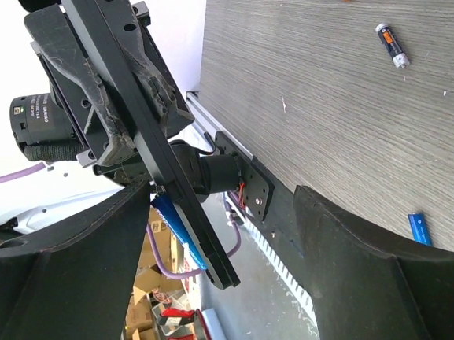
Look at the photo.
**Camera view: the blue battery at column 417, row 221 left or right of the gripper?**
right

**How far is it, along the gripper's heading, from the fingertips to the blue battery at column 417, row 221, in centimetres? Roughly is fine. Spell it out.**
three centimetres

